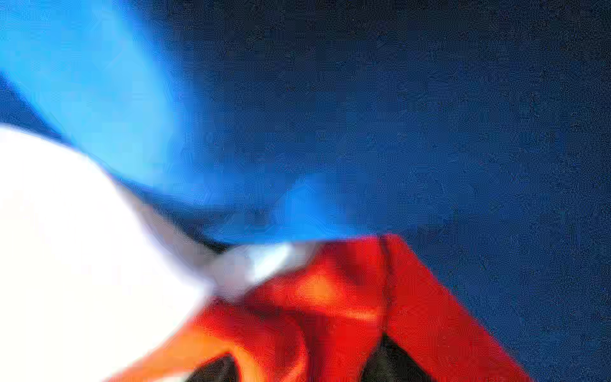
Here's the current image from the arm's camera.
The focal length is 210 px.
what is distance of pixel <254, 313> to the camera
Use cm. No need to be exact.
7 cm

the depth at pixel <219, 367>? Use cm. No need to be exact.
6 cm

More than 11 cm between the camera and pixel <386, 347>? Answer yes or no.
No

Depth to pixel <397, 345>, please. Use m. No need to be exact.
0.07 m

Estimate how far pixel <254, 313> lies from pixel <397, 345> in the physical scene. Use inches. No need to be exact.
2 in

